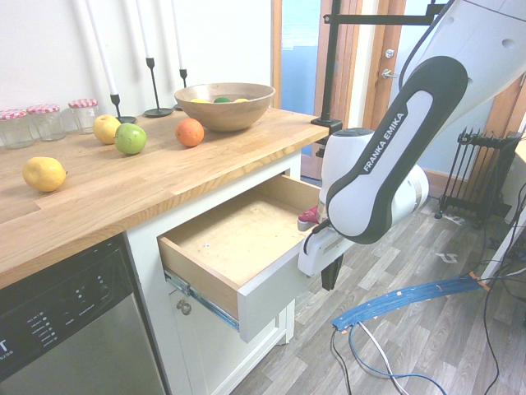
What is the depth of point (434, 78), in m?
0.350
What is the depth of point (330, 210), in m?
0.567
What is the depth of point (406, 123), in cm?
37.5
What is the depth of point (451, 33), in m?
0.356
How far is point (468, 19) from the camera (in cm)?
34.3
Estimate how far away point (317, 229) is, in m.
0.563
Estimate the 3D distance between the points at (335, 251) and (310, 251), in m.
0.077
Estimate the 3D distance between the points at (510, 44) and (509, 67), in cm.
2.4
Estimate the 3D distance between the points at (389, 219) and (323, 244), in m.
0.169
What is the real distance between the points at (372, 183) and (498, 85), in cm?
16.9
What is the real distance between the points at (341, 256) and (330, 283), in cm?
6.2
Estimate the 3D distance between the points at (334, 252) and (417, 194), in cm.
20.1
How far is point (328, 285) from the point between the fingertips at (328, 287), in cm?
2.0
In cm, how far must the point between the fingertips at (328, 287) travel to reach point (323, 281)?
2.3
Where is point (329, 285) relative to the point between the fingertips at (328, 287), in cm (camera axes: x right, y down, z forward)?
-0.3, -1.1, -2.1
